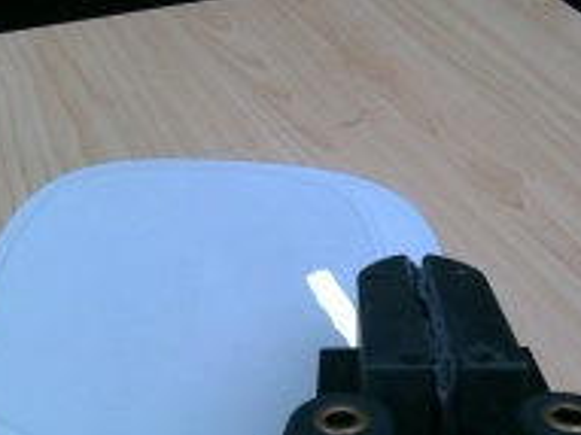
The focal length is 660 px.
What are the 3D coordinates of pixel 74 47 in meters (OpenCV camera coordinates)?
(-0.123, -0.097, 0.404)

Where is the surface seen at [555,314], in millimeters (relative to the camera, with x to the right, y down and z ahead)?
(112, 41, 267)

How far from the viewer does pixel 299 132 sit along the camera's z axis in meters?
0.353

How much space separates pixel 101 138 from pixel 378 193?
228 mm

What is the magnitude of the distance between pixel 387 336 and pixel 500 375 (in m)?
0.015

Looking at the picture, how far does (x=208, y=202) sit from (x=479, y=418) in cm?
8.5

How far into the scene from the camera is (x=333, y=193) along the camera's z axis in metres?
0.147

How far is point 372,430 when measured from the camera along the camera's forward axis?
0.066m

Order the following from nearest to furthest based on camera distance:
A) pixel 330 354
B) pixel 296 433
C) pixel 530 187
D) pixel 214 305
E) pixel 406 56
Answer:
pixel 296 433
pixel 330 354
pixel 214 305
pixel 530 187
pixel 406 56

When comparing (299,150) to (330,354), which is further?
(299,150)

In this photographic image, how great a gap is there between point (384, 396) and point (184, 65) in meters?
0.344

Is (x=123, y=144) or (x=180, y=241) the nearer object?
(x=180, y=241)

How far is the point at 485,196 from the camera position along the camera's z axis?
32.2cm

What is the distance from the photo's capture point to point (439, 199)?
31.8 cm

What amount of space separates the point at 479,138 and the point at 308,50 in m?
0.123

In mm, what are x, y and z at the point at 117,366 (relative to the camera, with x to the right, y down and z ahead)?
(-29, 25, 114)

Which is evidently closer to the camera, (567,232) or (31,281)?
(31,281)

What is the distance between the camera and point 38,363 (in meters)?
0.113

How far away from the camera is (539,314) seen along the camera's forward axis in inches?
10.50

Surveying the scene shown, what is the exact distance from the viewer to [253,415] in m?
0.107

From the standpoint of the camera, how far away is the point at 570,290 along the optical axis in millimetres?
277

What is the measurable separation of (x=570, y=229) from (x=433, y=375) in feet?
0.845

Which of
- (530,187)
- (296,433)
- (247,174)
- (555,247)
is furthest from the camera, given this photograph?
(530,187)
